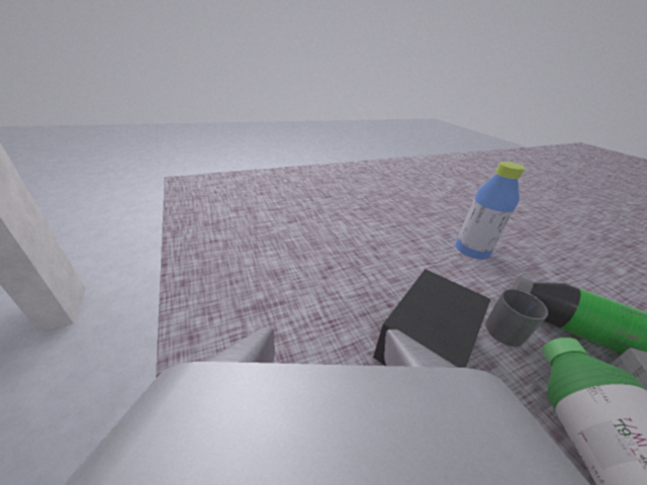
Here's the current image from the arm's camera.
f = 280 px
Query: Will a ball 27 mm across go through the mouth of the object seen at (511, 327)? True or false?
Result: true
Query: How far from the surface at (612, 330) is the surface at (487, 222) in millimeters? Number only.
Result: 171
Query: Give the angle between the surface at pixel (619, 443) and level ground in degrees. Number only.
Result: 54
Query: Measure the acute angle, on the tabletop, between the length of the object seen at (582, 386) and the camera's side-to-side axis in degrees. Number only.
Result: 85
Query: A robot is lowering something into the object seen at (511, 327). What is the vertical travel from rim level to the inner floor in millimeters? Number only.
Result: 40
